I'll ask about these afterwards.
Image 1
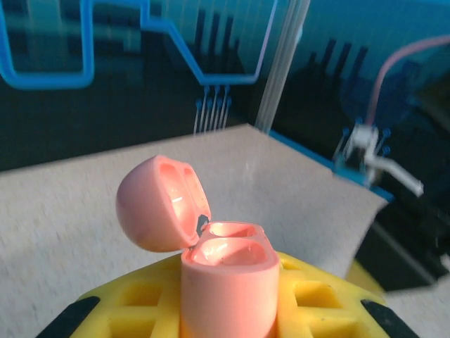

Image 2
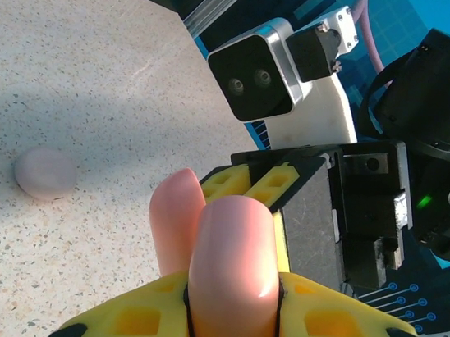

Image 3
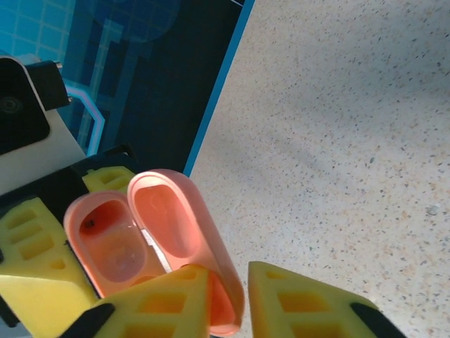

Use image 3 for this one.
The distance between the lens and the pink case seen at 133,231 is 0.103 metres.
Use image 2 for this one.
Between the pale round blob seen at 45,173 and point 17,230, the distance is 0.049 metres.
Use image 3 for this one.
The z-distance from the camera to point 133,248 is 0.101 metres.
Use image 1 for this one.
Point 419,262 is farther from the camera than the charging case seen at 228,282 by 0.152 metres.
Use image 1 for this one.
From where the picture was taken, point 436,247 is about 0.201 metres away.
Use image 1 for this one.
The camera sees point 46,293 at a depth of 0.298 metres.
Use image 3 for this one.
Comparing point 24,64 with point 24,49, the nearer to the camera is point 24,64.
